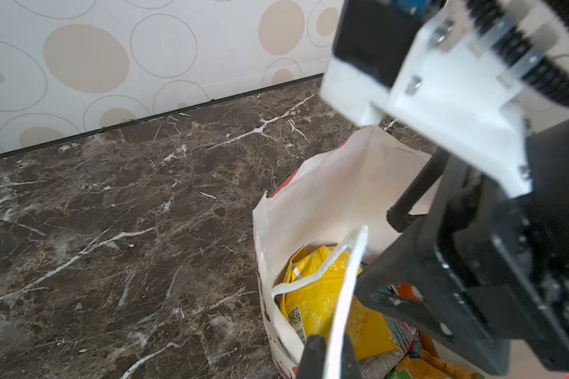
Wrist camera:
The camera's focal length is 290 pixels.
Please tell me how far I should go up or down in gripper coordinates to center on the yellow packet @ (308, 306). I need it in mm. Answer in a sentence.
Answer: The TCP, moving up or down in the tool frame to center on the yellow packet @ (308, 306), needs to go 128 millimetres down.
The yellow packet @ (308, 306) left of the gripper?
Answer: Yes.
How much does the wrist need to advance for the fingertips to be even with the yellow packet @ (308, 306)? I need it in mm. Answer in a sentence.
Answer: In the pointing direction, the distance still to close between the jaws and the yellow packet @ (308, 306) is 135 millimetres.
